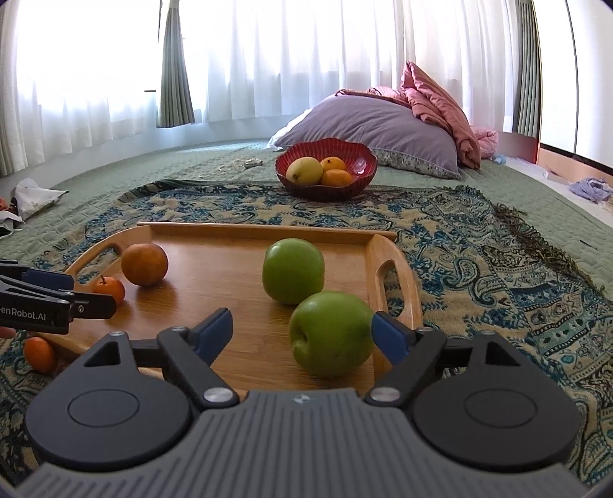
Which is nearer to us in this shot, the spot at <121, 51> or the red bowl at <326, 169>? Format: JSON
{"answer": "red bowl at <326, 169>"}
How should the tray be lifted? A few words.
By both handles, kept level
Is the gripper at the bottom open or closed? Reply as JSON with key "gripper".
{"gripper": "open"}
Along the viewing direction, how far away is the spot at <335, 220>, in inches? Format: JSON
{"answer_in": 17.9}
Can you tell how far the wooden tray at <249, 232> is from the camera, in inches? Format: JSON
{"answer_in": 14.5}
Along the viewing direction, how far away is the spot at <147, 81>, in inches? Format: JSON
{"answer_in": 54.1}
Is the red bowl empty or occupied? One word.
Occupied
